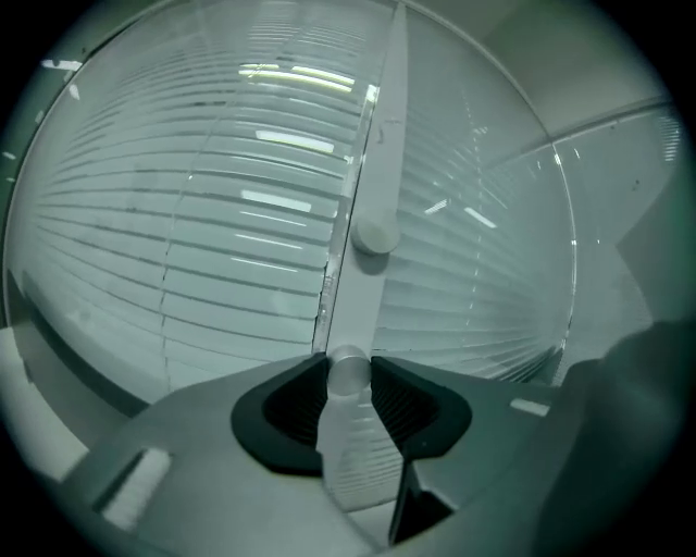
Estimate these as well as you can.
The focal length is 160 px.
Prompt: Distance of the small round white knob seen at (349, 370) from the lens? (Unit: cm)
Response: Roughly 10.1 cm

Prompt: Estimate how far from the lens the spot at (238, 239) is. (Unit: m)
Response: Roughly 0.111 m

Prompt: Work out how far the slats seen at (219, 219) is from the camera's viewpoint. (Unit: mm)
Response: Roughly 106 mm

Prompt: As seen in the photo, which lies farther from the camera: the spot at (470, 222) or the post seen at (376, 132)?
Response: The spot at (470, 222)

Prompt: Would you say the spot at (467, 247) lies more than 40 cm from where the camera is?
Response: Nope

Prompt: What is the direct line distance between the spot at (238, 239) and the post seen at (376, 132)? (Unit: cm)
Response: Roughly 14.3 cm

